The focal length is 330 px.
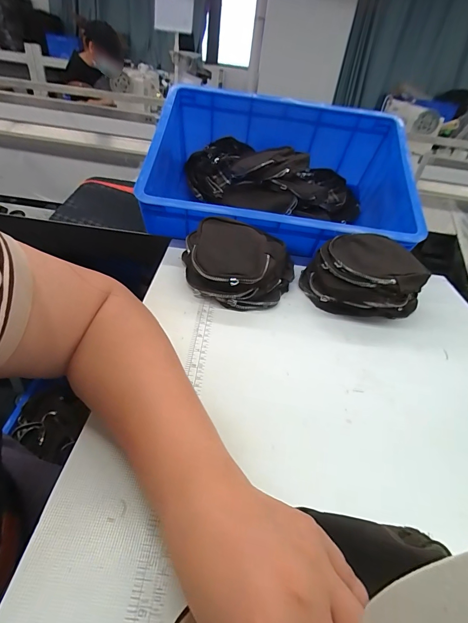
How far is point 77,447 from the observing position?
0.29 metres

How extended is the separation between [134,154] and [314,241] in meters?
0.61

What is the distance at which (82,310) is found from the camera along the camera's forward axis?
0.947 ft

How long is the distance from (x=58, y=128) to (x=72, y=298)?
35.90 inches

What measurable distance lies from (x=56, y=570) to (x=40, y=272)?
0.21m

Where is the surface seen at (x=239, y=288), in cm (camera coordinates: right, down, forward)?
(0.7, -3.2, 45.1)

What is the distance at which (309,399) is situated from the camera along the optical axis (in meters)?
0.36

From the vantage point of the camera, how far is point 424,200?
3.052 ft

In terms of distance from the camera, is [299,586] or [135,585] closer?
[299,586]

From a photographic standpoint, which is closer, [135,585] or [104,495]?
[135,585]

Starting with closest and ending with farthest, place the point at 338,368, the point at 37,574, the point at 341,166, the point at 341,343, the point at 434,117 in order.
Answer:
the point at 37,574, the point at 338,368, the point at 341,343, the point at 341,166, the point at 434,117

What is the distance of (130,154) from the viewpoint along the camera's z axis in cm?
89.0

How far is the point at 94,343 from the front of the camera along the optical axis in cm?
28.2

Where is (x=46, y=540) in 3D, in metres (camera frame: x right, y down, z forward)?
(-0.133, 0.162, 0.237)

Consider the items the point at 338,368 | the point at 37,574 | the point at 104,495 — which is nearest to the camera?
the point at 37,574

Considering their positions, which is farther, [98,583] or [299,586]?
[98,583]

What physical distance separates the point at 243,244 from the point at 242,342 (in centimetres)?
16.7

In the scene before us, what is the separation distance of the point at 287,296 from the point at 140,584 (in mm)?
377

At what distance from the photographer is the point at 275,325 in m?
0.45

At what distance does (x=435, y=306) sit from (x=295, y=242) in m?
0.25

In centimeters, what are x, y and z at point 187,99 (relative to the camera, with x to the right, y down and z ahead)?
(-10.3, -47.6, 71.0)

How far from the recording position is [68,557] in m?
0.23

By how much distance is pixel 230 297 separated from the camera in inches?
17.96
